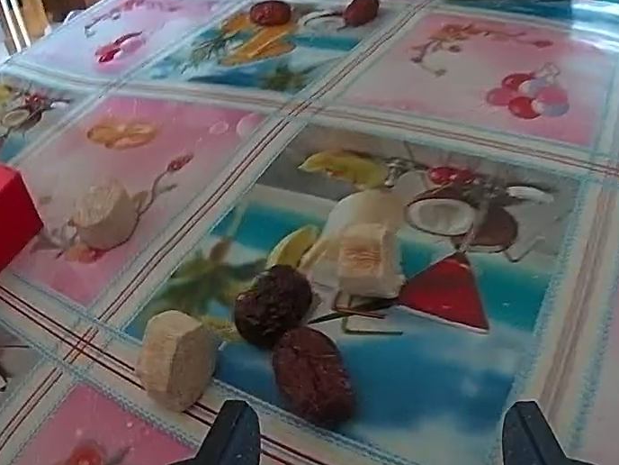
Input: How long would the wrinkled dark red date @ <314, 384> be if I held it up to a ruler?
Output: 2.8 cm
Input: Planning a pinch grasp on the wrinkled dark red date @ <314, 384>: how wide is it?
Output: 1.9 cm
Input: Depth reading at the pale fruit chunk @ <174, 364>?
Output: 13.6 cm
